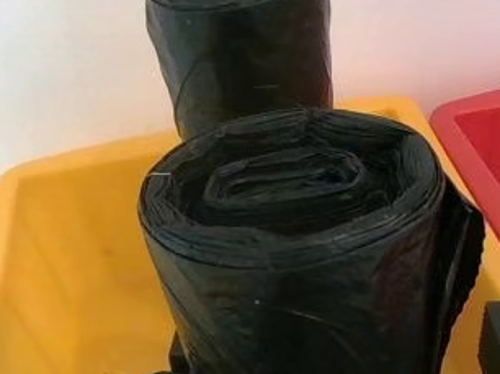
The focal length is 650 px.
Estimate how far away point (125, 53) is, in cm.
28.7
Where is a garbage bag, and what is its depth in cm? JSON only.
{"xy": [239, 8], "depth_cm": 15.1}
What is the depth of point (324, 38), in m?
0.17
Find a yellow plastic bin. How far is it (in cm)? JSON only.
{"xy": [67, 314], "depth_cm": 29.1}
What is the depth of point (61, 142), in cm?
31.2
